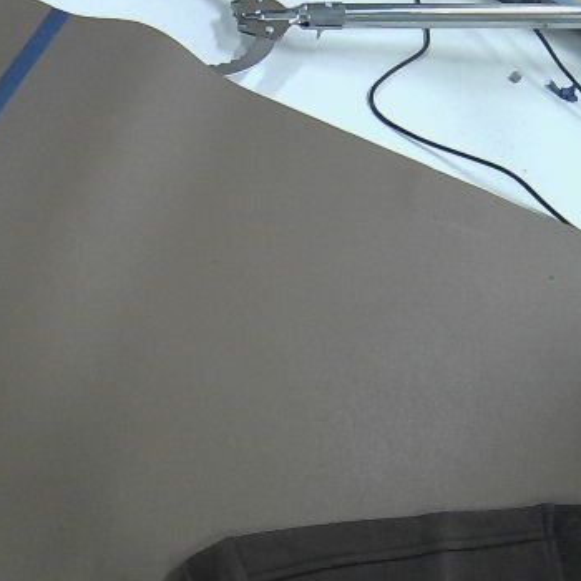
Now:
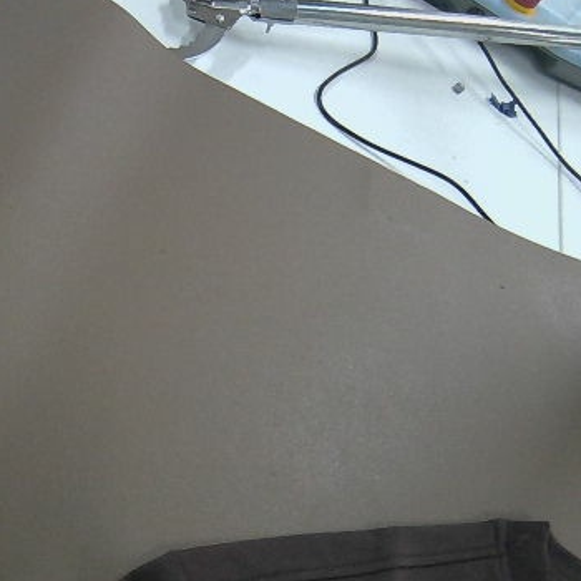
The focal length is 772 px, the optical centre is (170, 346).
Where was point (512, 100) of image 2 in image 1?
[572, 85]
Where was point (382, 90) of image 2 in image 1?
[436, 85]
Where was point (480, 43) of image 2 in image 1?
[536, 31]
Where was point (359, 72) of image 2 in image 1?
[412, 69]
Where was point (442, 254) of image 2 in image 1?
[489, 249]
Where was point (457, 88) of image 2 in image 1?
[513, 77]
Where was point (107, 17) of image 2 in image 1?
[156, 46]
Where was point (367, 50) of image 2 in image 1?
[419, 47]
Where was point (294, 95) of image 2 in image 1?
[346, 98]
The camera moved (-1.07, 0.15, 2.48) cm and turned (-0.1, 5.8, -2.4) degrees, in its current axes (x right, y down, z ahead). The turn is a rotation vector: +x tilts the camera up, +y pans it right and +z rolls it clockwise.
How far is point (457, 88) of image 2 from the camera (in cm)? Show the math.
Match in image 1: (513, 77)
Lens distortion: small
With the camera's turn undone = (513, 77) rotated by (0.1, -5.8, 2.4) degrees = (434, 98)
Shift in x = 434 - 457 = -23 px
Pixels from centre = 434 - 170 = 264 px
Depth = (focal length * move right - pixels from centre * move ahead) / shift = (772 * (-1.07) - 264 * 2.48) / (-23) = (-826.04 - 654.72) / (-23) = -1480.76 / (-23) = 64.4 cm
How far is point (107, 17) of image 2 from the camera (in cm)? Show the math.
Match in image 1: (156, 46)
Lens distortion: small
With the camera's turn undone = (156, 46) rotated by (0.1, -5.8, 2.4) degrees = (90, 41)
Shift in y = 41 - 17 = 24 px
Pixels from centre = 41 - 346 = -305 px
Depth = (focal length * move down - pixels from centre * move ahead) / shift = (772 * 0.15 - (-305) * 2.48) / 24 = (115.8 - (-756.4)) / 24 = 872.2 / 24 = 36.3 cm
